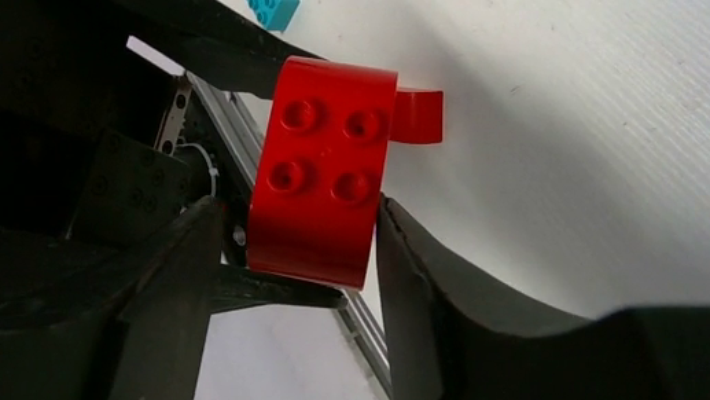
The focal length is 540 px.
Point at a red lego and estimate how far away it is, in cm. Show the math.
Pixel: (323, 161)
Edges: (302, 278), (337, 65)
Span in pixels = √((337 − 302)² + (278 − 65)²) = 216 px
Actual span ≈ 5.8 cm
Distance from the camera = focal length × actual span ÷ span in pixels = 540 × 5.8 ÷ 216 = 14.5 cm
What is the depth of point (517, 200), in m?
0.294
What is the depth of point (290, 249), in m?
0.137
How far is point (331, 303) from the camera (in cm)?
17.7
